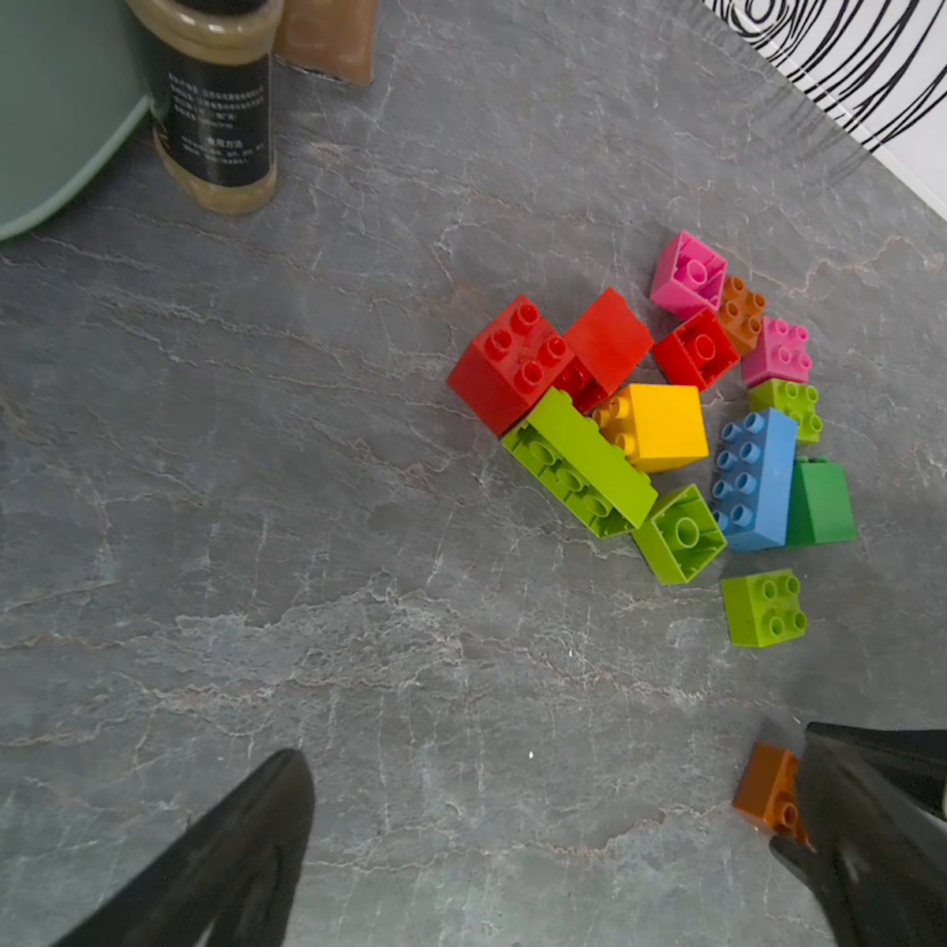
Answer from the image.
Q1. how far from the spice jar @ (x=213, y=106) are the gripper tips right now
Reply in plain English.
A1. The spice jar @ (x=213, y=106) lies roughly 19.7 cm from the fingertips.

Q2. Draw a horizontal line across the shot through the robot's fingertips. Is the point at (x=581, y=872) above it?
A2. No.

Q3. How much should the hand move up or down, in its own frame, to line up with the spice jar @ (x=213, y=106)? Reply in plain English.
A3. For the arm to point straight at the spice jar @ (x=213, y=106), its up/down shift in the gripper's frame is 10.9 cm up.

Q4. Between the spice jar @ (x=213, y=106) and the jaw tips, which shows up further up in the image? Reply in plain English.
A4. The spice jar @ (x=213, y=106) is further up in the image.

